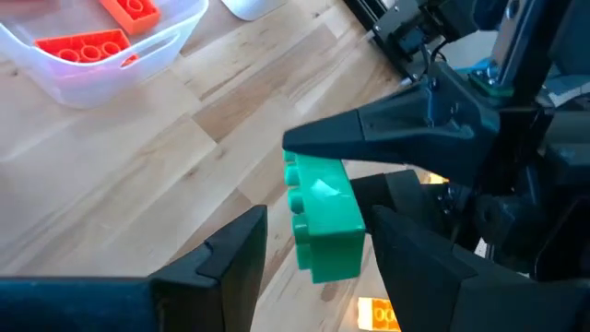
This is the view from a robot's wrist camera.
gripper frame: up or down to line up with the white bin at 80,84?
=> up
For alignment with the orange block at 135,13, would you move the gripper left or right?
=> left
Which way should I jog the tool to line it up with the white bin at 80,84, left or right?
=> left
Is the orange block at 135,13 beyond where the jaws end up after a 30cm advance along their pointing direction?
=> No.
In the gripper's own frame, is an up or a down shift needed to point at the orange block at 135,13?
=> up
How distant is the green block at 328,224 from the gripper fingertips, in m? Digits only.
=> 0.004
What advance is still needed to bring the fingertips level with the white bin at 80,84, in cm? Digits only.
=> 12.8
